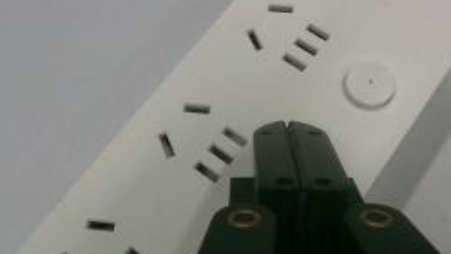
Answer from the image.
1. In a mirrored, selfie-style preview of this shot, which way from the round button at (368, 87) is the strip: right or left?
right
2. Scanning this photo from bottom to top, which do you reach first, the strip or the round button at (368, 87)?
the strip
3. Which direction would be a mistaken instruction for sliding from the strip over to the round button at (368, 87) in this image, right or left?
left
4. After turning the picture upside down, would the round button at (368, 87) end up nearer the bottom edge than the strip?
yes
